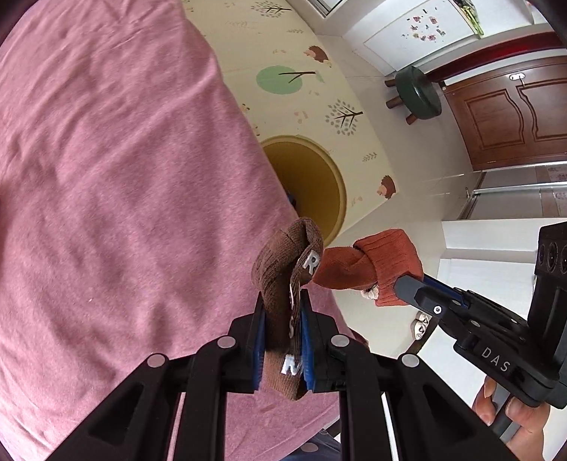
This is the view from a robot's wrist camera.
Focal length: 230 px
How far back from the lens is point (471, 236)?
a: 52 centimetres
b: 111 centimetres

b

What's the camera depth reading for point (252, 406)?
a: 37 centimetres
b: 4 centimetres
c: 17 centimetres
d: 8 centimetres

c

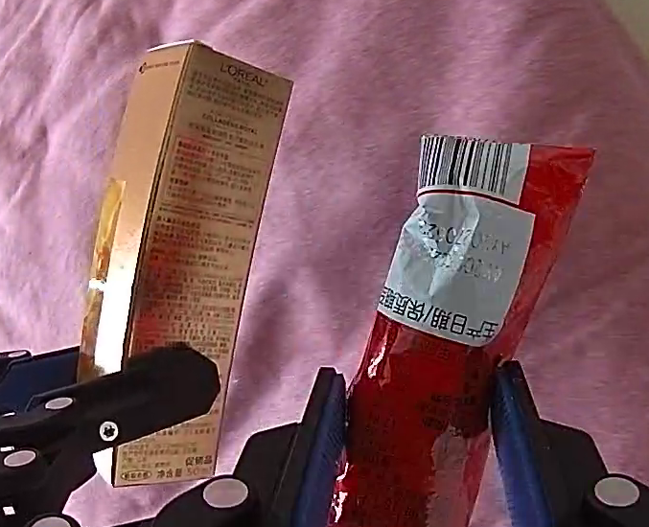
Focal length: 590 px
How far back from the lens is point (502, 276)?
a: 11 centimetres
b: 6 centimetres
c: 41 centimetres
d: 21 centimetres

a

What's the camera depth reading for point (66, 470)?
a: 11 centimetres
b: 5 centimetres

a

